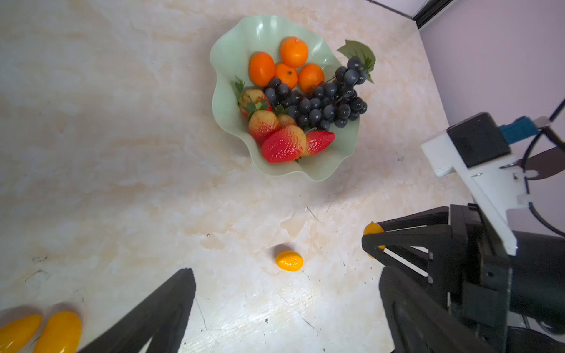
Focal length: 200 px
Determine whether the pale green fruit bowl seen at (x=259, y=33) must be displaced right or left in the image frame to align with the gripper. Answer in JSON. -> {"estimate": "right"}
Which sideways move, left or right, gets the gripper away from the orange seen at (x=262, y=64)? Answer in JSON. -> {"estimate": "right"}
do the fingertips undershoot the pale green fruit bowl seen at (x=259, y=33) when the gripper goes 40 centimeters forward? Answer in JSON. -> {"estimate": false}
